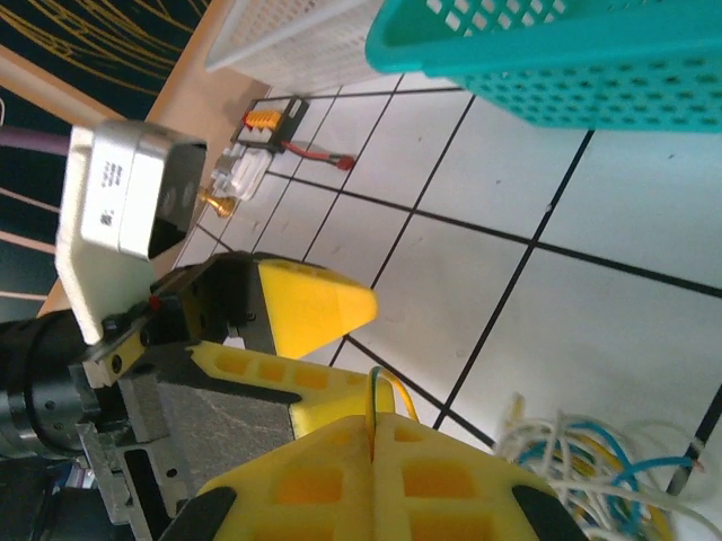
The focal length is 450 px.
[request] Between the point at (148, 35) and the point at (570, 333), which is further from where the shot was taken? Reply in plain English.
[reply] I think the point at (148, 35).
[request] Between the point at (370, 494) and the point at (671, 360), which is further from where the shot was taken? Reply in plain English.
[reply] I think the point at (671, 360).
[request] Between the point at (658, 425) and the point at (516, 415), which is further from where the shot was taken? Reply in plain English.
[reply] I think the point at (516, 415).
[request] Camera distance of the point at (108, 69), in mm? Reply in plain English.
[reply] Roughly 589 millimeters.
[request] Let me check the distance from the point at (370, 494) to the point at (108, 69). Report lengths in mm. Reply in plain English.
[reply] It comes to 696 millimeters.
